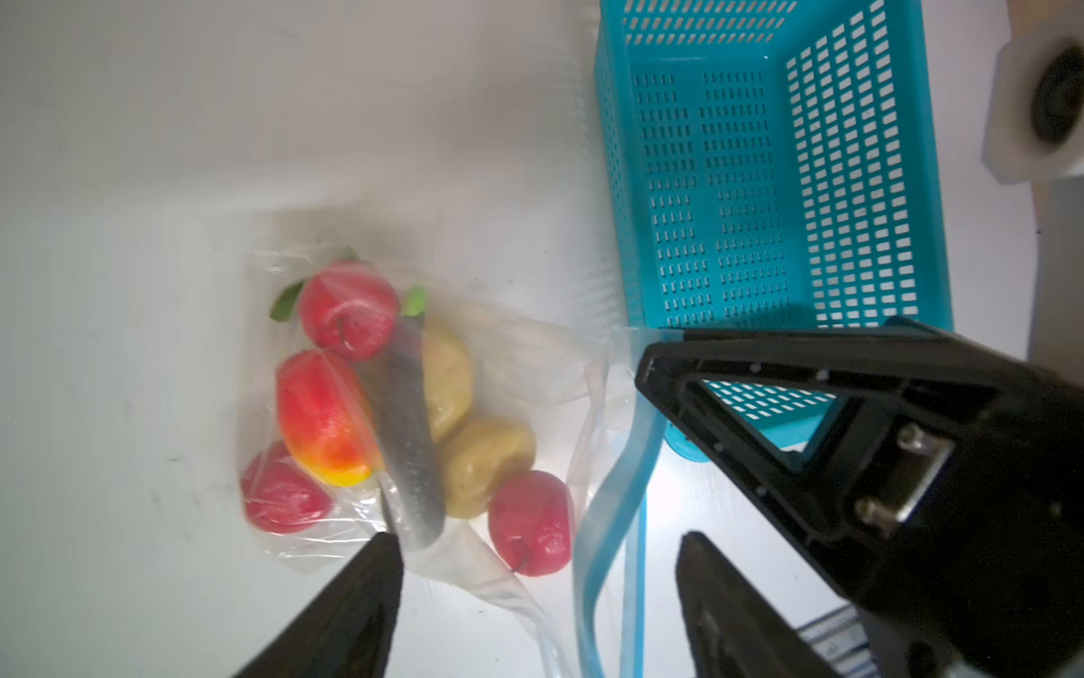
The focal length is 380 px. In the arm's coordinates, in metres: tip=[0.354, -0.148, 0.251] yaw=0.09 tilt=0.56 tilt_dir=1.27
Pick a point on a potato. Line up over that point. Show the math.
Potato: pixel (487, 453)
Where the gripper would land: (477, 425)
Error right in the image: about 0.007 m
Error up in the image: about -0.017 m
Image right, in the arm's axes = (cos(yaw), sin(yaw)) = (cos(0.09), sin(0.09)) = (0.996, 0.090)
Image up, in the arm's axes = (-sin(yaw), cos(yaw)) = (-0.090, 0.996)
Move = error right * image right + error up * image up = 0.007 * (0.996, 0.090) + (-0.017) * (-0.090, 0.996) = (0.009, -0.016) m
New position = tip + move = (0.354, -0.148) + (0.009, -0.016) = (0.363, -0.164) m
Distance to move = sqrt(0.009^2 + (-0.016)^2) = 0.018 m
Lined up to begin with (within 0.02 m)? 0.018 < 0.02, so yes
